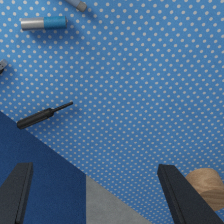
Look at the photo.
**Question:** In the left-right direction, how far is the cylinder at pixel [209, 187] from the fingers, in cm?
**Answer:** right by 18.9 cm

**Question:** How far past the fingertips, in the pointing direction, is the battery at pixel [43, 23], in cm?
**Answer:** 20.3 cm

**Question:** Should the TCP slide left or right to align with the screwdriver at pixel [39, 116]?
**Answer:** left

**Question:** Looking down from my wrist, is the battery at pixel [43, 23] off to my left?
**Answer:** yes

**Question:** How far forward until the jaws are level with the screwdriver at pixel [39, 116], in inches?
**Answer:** 8.5 in

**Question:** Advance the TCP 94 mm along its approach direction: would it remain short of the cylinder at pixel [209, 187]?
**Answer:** yes

